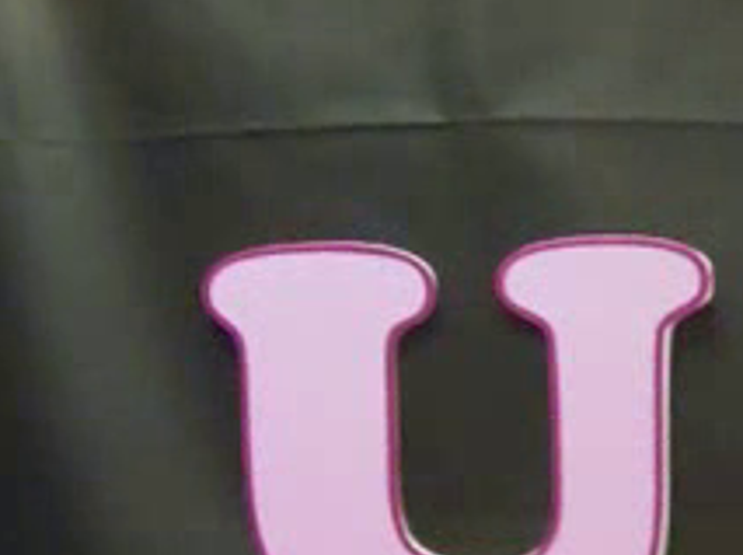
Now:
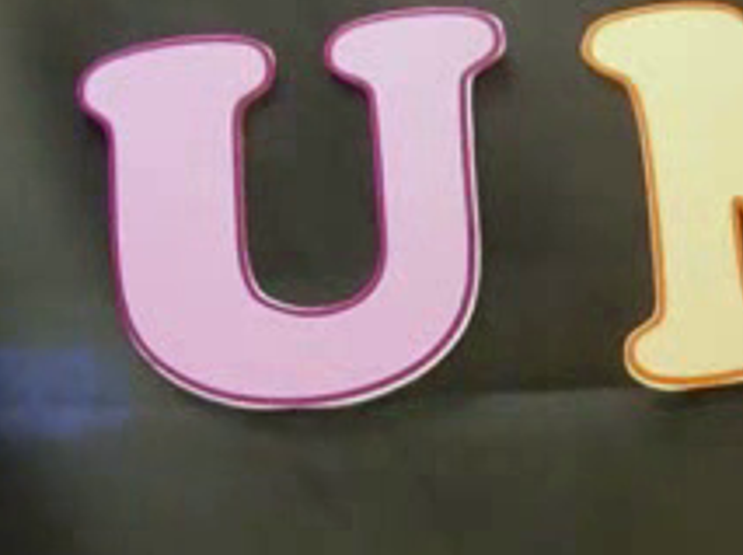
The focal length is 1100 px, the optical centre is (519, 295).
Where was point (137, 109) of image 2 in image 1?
[274, 324]
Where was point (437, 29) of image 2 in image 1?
[632, 264]
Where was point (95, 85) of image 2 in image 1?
[225, 287]
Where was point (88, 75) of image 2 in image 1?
[216, 273]
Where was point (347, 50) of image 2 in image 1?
[524, 280]
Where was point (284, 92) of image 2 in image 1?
[448, 322]
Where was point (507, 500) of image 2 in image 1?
out of view
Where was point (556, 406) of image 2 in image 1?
out of view
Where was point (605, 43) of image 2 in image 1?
out of view
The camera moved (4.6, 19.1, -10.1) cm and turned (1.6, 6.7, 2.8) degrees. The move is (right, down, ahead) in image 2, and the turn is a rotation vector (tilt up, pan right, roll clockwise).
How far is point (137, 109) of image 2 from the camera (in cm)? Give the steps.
In image 1: (274, 324)
Lens distortion: too large to triangulate
Estimated depth ≈ 72.7 cm
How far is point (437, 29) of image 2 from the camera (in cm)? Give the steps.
In image 1: (632, 264)
Lens distortion: too large to triangulate
Estimated depth ≈ 72.8 cm
